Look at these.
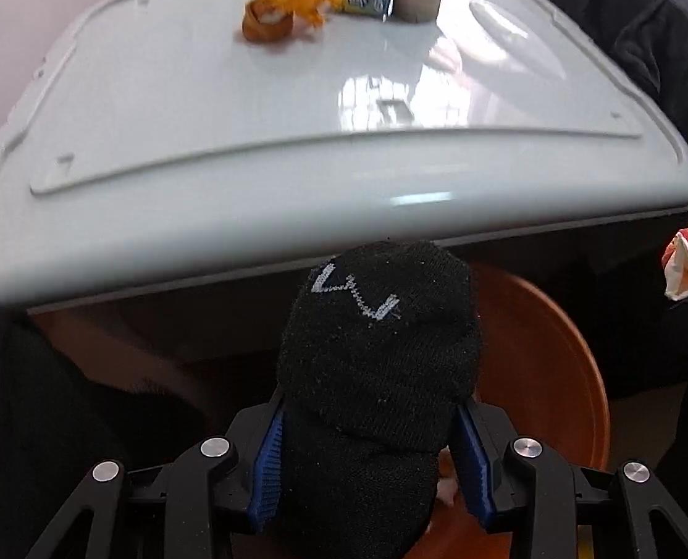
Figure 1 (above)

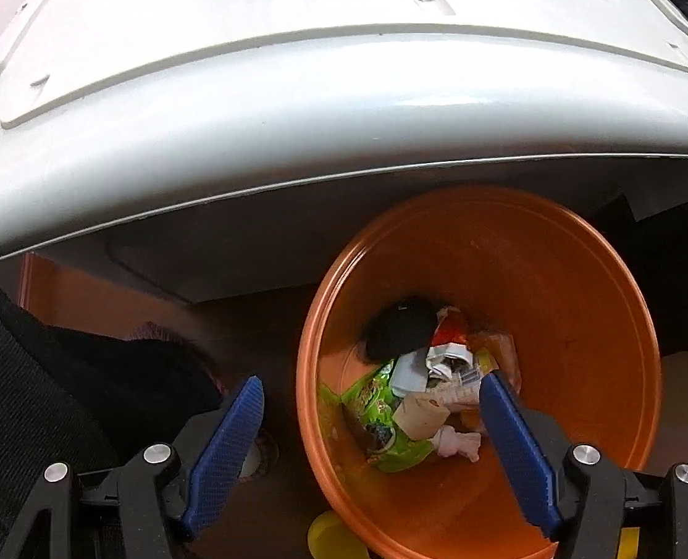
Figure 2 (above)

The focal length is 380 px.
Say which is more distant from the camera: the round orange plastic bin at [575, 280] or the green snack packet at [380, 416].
the green snack packet
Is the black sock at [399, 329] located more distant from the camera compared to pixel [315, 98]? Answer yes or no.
yes
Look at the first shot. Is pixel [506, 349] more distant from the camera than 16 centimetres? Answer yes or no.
yes
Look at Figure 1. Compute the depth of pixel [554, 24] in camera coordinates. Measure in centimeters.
approx. 35.3 centimetres
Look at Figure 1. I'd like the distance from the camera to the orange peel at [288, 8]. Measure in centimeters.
approx. 24.2 centimetres
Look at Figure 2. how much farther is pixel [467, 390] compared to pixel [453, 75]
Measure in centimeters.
approx. 21.1 centimetres
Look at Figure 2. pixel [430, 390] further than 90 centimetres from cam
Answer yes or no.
no
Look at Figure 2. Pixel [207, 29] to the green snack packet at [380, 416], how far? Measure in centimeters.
approx. 33.9 centimetres
